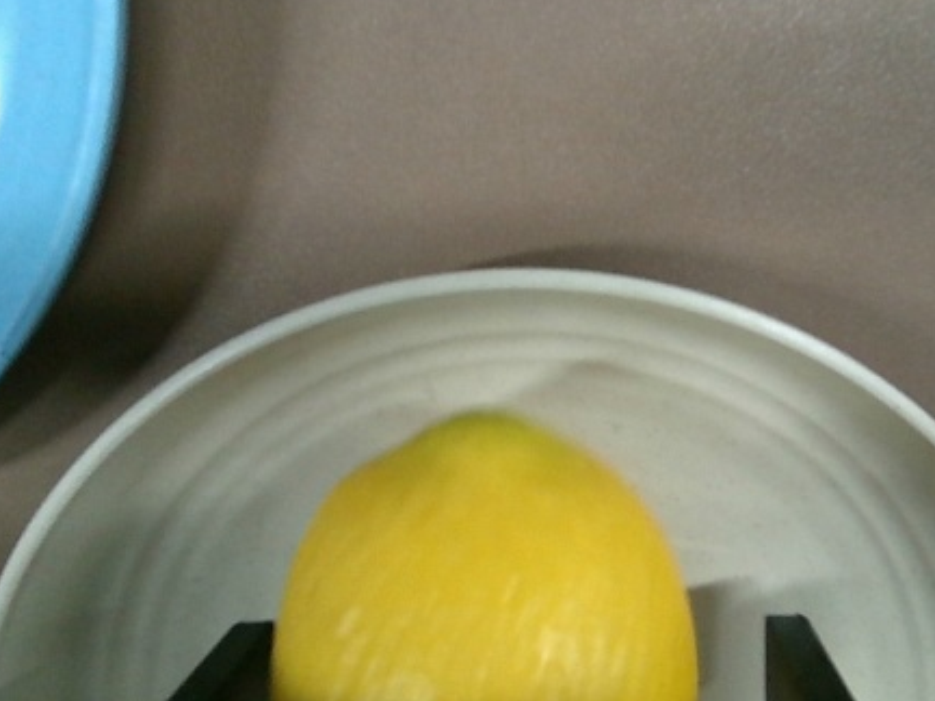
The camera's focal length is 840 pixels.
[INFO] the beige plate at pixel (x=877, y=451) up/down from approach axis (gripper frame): up by 0.03 m
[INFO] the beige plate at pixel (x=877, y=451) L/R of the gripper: right
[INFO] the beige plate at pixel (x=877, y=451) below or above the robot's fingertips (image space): above
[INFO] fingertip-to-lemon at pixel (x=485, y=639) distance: 0.04 m
